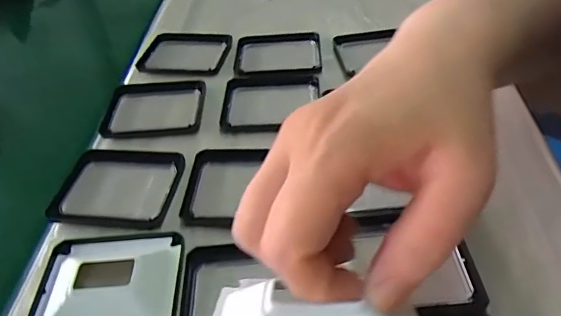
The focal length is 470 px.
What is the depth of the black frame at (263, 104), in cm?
38.9
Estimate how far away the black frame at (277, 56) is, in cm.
43.5
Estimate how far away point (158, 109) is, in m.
0.39
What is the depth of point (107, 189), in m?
0.32
